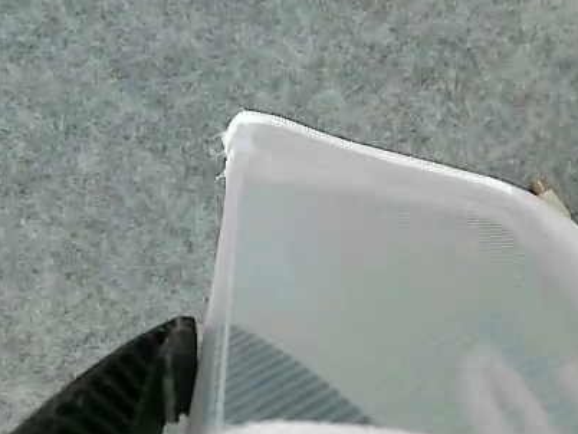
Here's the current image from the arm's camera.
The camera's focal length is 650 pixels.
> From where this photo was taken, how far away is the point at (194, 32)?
Approx. 25.1 cm.
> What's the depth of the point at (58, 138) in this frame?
Approx. 24.9 cm.
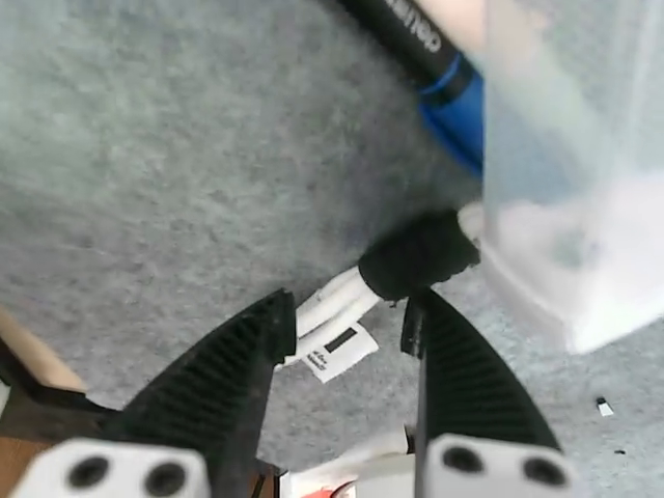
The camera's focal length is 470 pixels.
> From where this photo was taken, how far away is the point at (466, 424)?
Approx. 8.4 cm.
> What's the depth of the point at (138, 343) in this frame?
Approx. 16.0 cm.
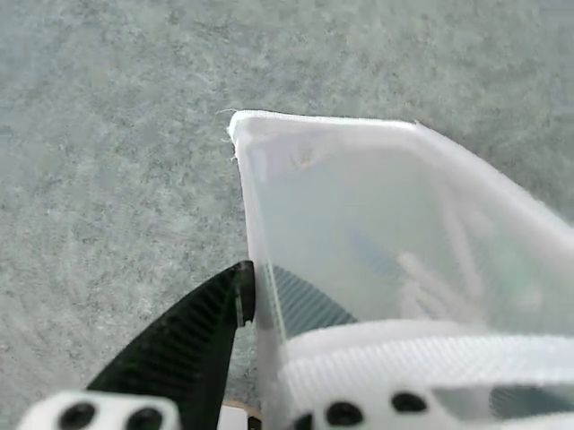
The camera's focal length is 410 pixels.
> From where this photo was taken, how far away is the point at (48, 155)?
Approx. 25.4 cm.
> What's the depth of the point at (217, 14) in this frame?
Approx. 25.6 cm.
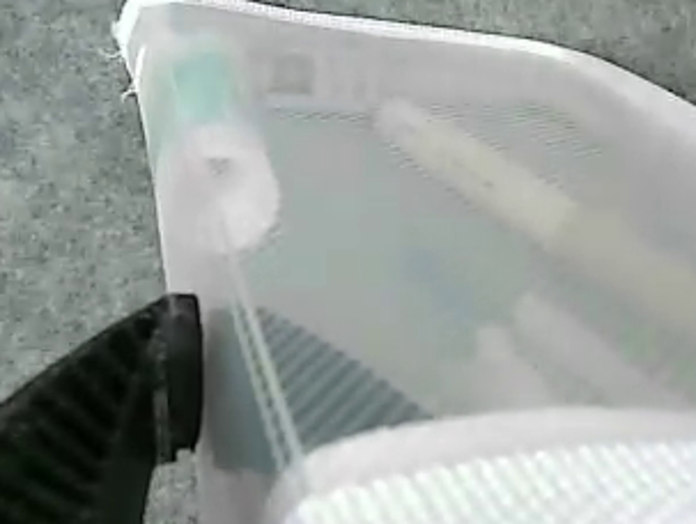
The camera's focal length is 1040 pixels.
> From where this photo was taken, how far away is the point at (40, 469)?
Approx. 10.1 cm.
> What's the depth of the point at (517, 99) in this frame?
Approx. 27.4 cm.
